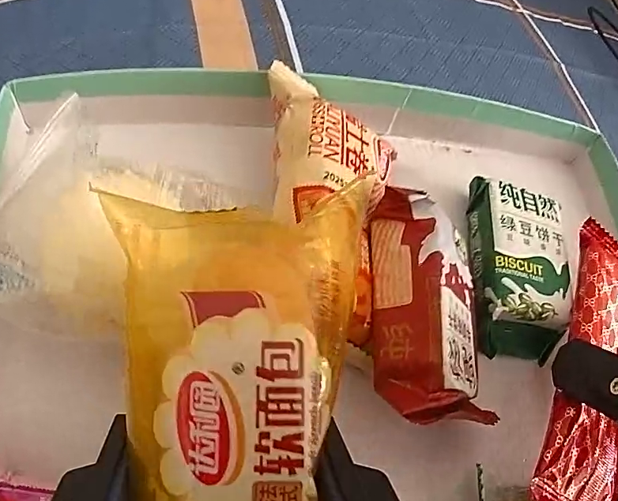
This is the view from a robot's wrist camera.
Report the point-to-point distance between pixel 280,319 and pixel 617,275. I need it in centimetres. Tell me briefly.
15.7 cm
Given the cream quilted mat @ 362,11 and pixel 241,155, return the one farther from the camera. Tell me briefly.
I can't spot any cream quilted mat.
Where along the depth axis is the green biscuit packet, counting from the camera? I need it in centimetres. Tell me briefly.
About 17.6 cm.
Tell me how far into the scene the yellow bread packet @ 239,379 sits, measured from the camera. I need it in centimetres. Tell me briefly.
Close to 8.7 cm.
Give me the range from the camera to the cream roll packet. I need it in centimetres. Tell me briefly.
About 15.5 cm.
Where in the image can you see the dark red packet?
428,315
